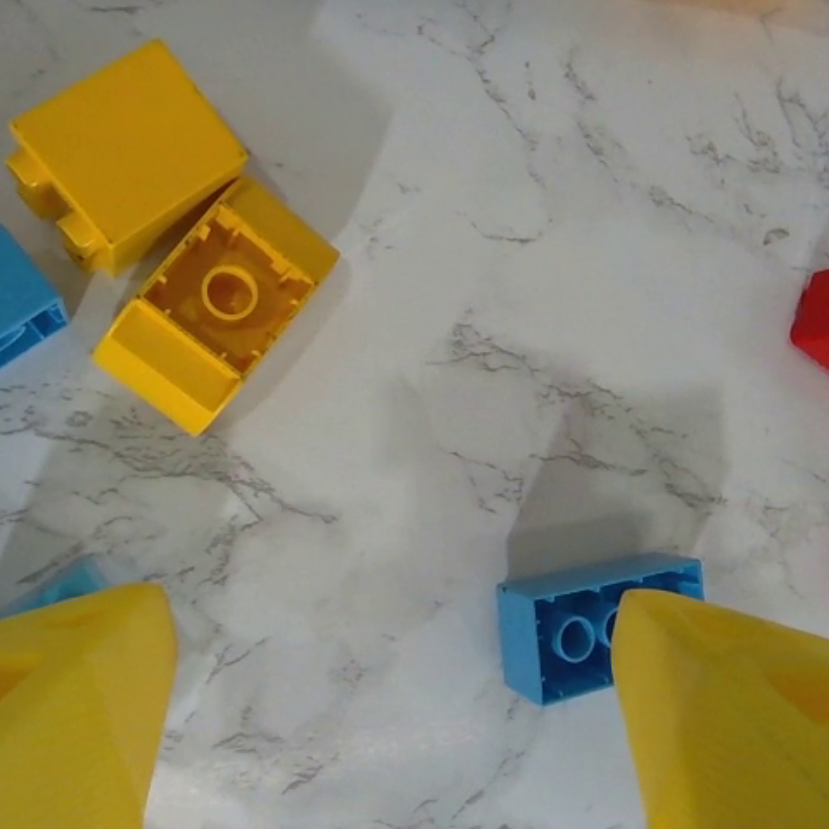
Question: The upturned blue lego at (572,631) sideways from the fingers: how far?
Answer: Right: 5.2 cm.

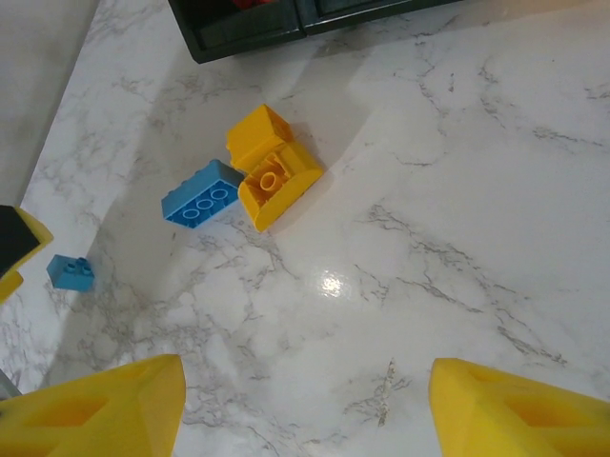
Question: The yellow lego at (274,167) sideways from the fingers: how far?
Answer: Left: 2.5 cm.

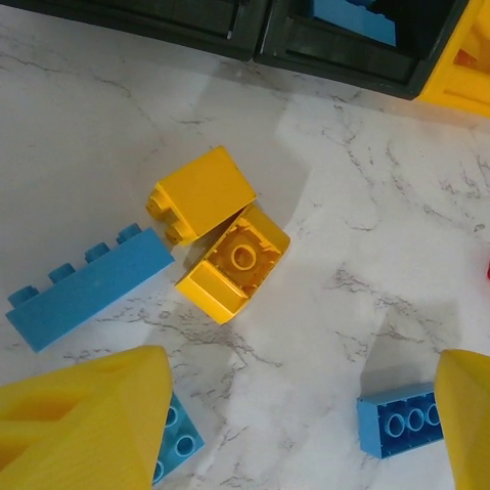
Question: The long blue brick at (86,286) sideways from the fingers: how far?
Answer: Left: 8.9 cm.

